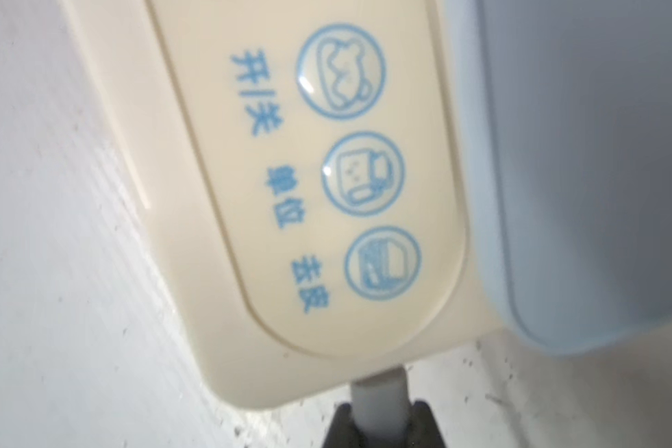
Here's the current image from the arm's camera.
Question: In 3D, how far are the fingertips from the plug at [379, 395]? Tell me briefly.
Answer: 0.8in in a straight line.

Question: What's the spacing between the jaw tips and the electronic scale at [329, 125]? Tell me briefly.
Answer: It measures 2.5in.

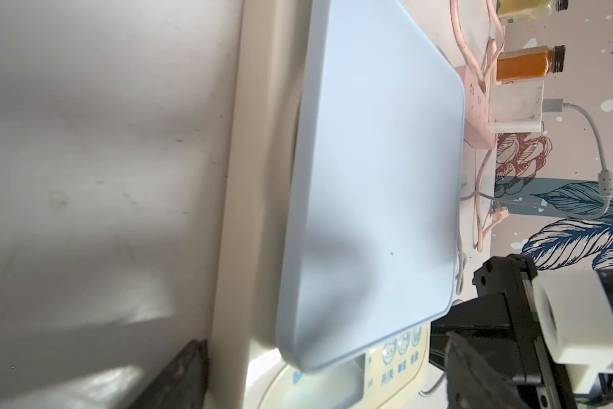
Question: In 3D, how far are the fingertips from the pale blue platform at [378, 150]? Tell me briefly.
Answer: 2.6in in a straight line.

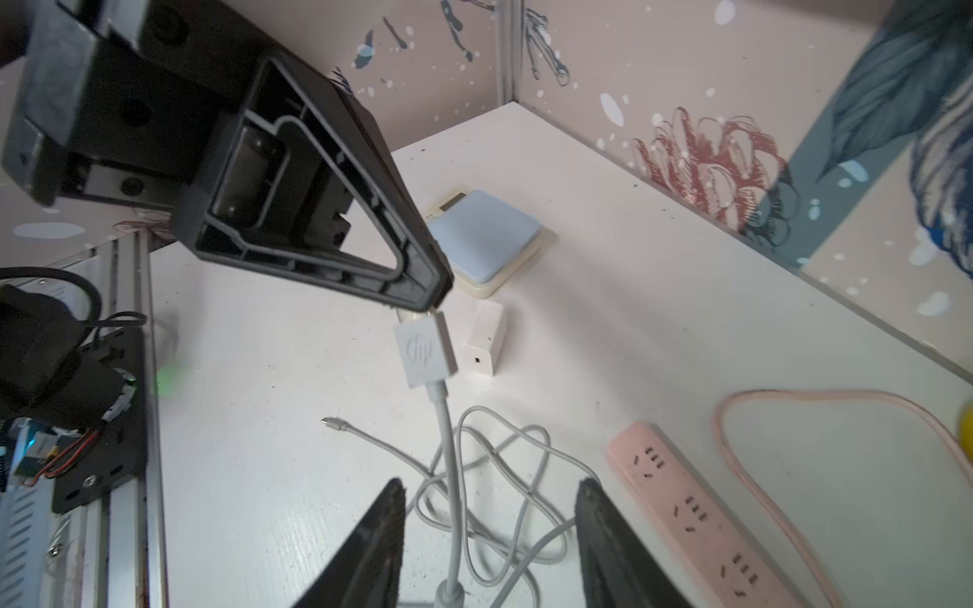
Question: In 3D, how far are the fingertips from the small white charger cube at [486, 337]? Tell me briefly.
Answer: 9.8in in a straight line.

